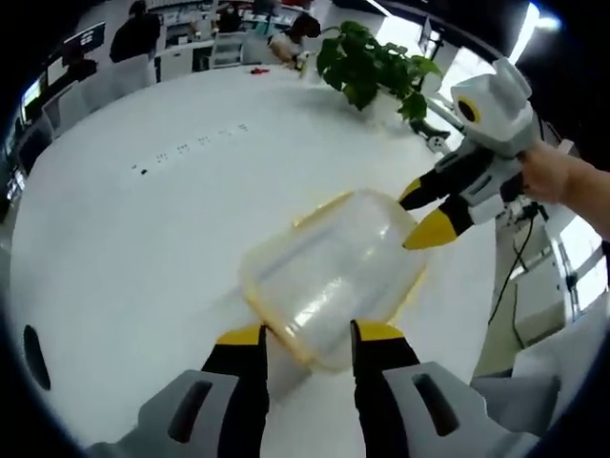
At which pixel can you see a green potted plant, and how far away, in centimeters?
[367, 61], 34.5 centimeters

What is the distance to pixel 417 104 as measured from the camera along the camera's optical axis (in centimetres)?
42.3

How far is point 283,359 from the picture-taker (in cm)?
16.1

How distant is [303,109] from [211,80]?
1.283 ft

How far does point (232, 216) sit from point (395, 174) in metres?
0.328

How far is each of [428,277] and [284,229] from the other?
21.8 centimetres

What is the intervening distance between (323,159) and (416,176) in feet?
0.758

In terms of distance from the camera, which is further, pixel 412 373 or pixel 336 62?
pixel 336 62

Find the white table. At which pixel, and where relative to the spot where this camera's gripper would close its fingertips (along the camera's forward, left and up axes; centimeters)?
[142, 249], offset (5.0, 19.1, 2.8)

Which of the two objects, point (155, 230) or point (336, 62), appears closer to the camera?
point (155, 230)

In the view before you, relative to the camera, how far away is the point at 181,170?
0.250m

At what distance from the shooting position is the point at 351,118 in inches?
19.70

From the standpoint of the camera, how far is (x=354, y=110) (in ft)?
1.818

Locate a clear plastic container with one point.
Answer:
[328,273]

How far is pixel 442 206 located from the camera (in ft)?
0.484

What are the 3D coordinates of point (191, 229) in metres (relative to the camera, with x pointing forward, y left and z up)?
(0.207, 0.138, 0.000)

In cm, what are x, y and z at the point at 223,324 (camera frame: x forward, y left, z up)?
(16.4, 8.2, -8.9)

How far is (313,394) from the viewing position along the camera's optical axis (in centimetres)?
14.5

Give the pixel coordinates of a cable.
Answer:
[510,272]

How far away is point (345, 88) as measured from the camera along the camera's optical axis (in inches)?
18.07
